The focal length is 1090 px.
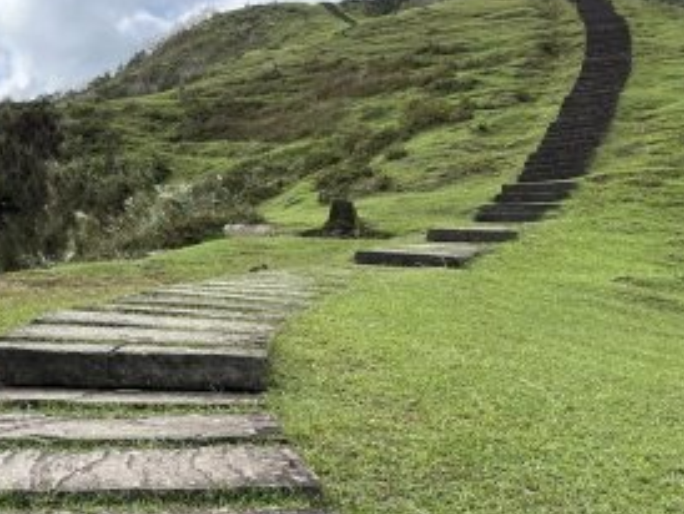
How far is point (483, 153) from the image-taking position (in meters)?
22.0

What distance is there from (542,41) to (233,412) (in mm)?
35402

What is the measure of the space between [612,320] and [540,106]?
1793 centimetres

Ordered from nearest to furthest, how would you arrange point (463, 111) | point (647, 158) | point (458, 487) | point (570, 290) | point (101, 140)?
point (458, 487), point (570, 290), point (647, 158), point (463, 111), point (101, 140)

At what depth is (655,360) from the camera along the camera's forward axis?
7117mm

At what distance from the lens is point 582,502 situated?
10.7 feet

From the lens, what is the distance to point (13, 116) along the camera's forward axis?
3389 cm

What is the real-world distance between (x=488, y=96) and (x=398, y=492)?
26.5m

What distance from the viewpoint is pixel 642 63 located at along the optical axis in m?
31.5

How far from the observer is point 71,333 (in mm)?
4497

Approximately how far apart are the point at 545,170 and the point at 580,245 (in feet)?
20.0

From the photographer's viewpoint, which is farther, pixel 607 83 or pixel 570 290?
pixel 607 83

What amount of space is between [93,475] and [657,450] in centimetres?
217

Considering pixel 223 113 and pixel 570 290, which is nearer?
pixel 570 290

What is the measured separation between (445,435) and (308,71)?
118ft

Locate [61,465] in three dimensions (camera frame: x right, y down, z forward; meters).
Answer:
(-0.76, 0.56, 2.86)

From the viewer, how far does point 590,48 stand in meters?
35.2

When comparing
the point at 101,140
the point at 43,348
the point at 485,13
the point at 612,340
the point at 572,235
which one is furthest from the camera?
the point at 485,13

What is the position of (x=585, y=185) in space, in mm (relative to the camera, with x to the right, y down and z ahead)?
(3744, -1082, 17839)

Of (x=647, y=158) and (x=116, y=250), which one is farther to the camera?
(x=647, y=158)

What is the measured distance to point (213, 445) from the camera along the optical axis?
316 centimetres

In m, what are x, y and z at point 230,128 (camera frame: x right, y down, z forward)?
(-3.44, -3.95, 33.78)

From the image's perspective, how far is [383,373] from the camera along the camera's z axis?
483 centimetres
